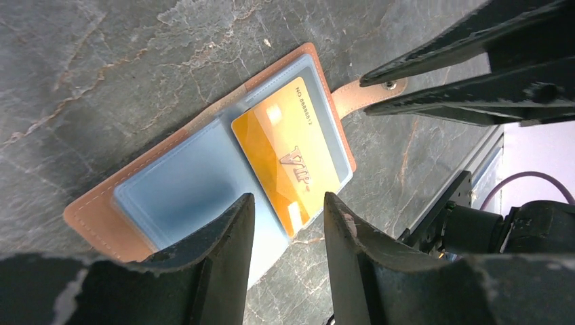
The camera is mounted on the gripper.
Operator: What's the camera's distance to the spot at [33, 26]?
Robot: 102 millimeters
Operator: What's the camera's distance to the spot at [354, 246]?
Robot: 82 millimeters
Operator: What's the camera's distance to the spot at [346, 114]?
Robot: 223 millimeters
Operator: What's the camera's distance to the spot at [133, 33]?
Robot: 122 millimeters
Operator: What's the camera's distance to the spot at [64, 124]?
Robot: 111 millimeters
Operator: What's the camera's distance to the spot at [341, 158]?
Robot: 209 millimeters
